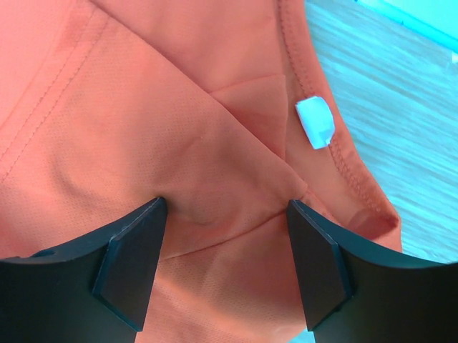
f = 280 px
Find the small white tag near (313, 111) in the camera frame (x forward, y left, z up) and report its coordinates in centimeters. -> (14.1, -4.2, 3.0)
